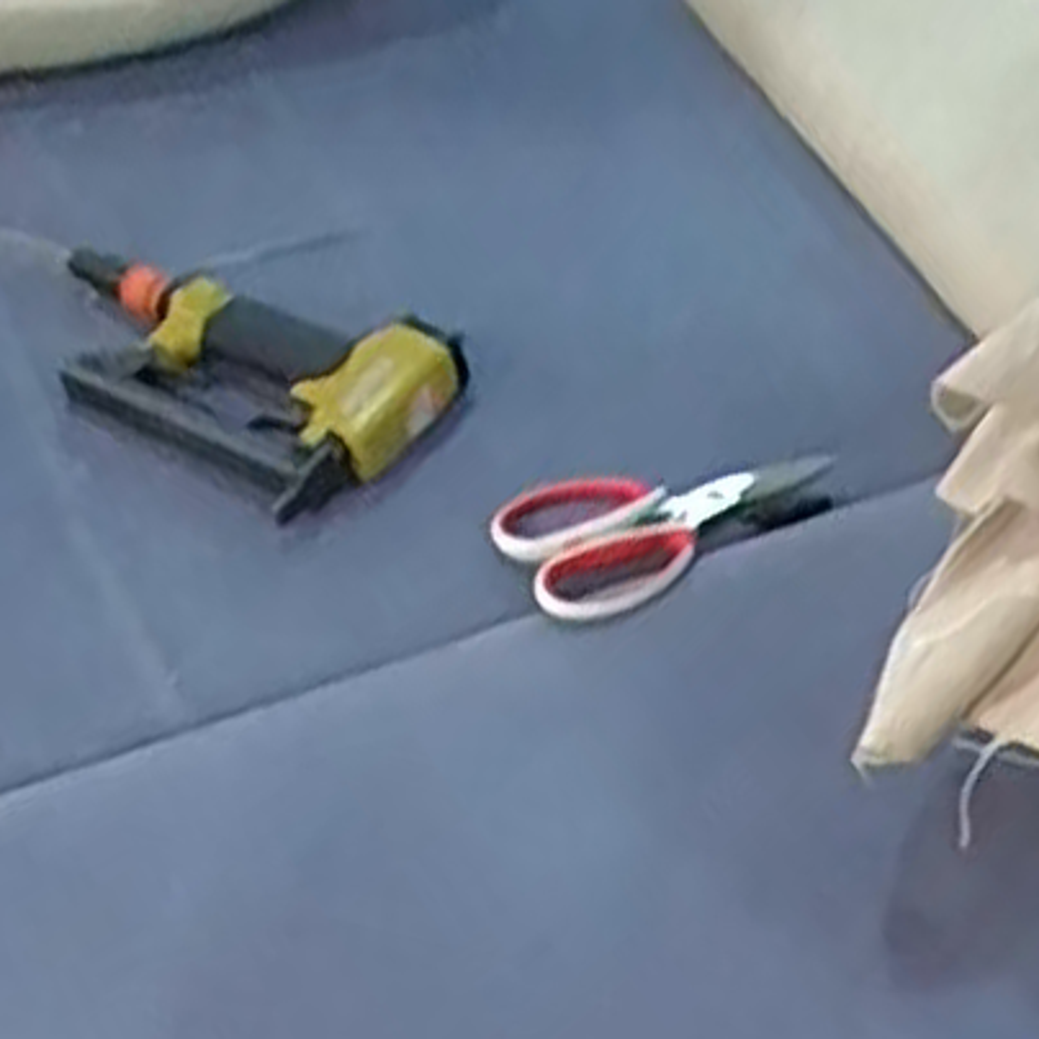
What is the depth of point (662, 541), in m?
0.903
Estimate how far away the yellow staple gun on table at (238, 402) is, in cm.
97.9
